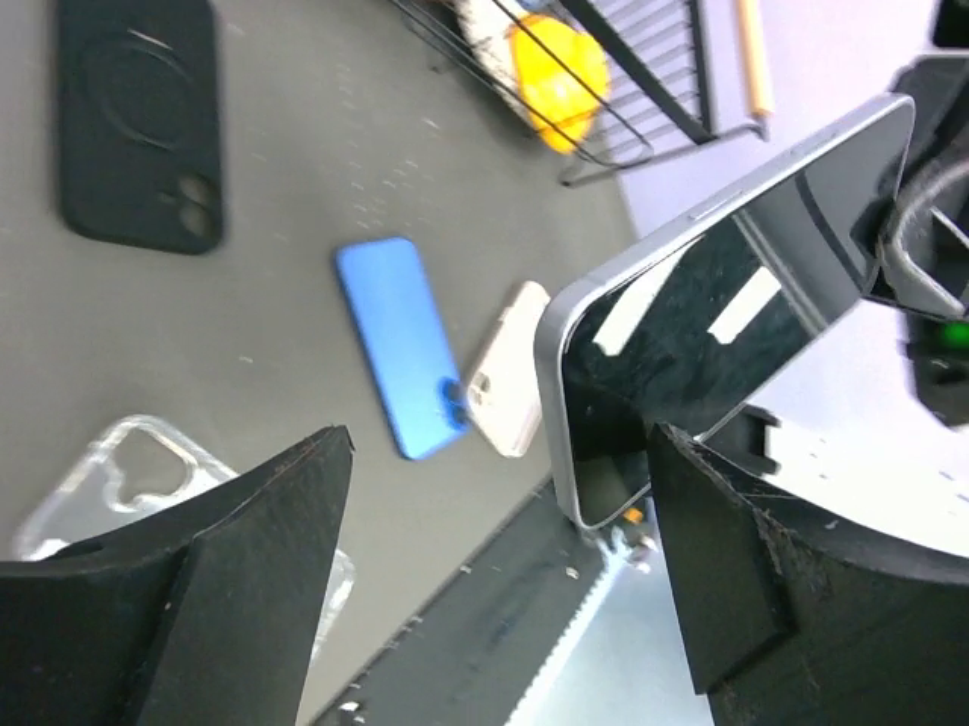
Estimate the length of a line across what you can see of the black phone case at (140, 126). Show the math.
True span ~ 7.6 cm
Opposite edges: (58, 128), (219, 125)
Apparent span = sqrt((219 - 58)**2 + (128 - 125)**2) = 161 px
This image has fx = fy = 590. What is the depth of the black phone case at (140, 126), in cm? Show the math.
Distance = focal length * true span / apparent span = 590 * 7.6 / 161 = 27.9 cm
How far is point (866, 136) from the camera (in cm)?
15.9
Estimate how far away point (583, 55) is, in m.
0.525
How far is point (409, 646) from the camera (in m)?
0.371
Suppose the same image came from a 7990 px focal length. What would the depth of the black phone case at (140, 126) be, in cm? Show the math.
Distance = focal length * true span / apparent span = 7990 * 7.6 / 161 = 377.2 cm
